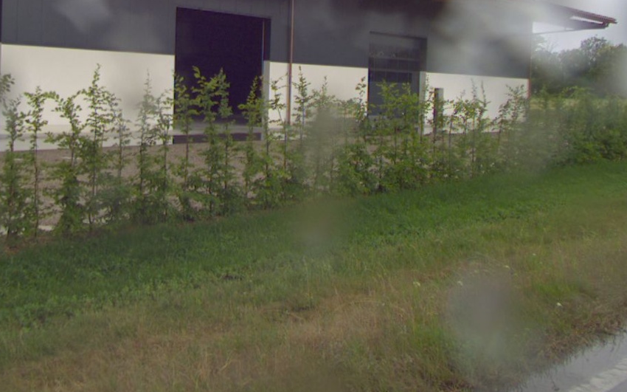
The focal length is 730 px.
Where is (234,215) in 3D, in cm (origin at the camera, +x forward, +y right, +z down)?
(940, -100, 25)

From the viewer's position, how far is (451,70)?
47.3 meters

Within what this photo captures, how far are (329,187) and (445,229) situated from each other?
2.03m

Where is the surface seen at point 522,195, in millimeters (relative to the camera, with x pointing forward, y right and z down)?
(13690, 3514, -68)

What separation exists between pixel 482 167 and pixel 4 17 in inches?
657

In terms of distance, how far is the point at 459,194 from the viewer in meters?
13.0

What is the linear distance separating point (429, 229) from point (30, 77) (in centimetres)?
1849

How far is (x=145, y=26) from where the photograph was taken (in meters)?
28.2

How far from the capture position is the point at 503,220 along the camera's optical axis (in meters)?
11.4

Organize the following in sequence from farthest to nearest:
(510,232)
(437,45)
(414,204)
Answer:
1. (437,45)
2. (414,204)
3. (510,232)

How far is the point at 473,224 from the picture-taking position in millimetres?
10316

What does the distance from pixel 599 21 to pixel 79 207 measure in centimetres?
5159

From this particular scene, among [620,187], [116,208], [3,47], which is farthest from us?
[3,47]

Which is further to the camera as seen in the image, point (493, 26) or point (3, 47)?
point (493, 26)

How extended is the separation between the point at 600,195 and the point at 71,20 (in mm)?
18473

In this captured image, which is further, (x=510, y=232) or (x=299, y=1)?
(x=299, y=1)

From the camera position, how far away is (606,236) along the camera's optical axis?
8661 mm

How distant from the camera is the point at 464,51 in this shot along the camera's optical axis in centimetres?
4808

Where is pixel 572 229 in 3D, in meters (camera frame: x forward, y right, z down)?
(10.23, 3.19, 0.36)

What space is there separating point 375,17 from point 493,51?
44.9 feet

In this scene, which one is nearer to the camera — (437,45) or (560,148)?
(560,148)

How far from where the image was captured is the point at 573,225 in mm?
10595

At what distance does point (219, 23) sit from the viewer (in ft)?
201
